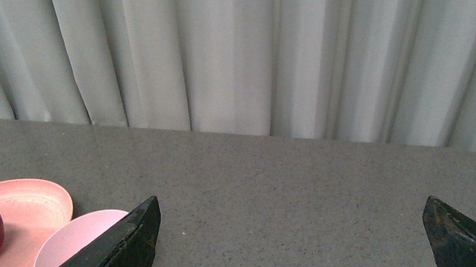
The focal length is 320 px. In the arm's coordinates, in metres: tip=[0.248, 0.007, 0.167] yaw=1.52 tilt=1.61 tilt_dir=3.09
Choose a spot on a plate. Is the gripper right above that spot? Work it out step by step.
Plate: at (82, 231)
Spot straight below the gripper: below the picture
Gap right in the picture ~ -0.243 m
Gap up in the picture ~ 0.228 m
Picture right, in the arm's axes = (cos(yaw), sin(yaw)) = (cos(1.52), sin(1.52)) = (0.051, 0.999)
Picture up, in the arm's axes = (-sin(yaw), cos(yaw)) = (-0.999, 0.051)
Move = gap right * picture right + gap up * picture up = -0.243 * (0.051, 0.999) + 0.228 * (-0.999, 0.051) = (-0.240, -0.231) m
New position = tip + move = (0.248, 0.007) + (-0.240, -0.231) = (0.008, -0.224) m
Length of the move = sqrt((-0.240)**2 + (-0.231)**2) = 0.333 m
Lined up (within 0.02 m)? 0.333 >= 0.02, so no
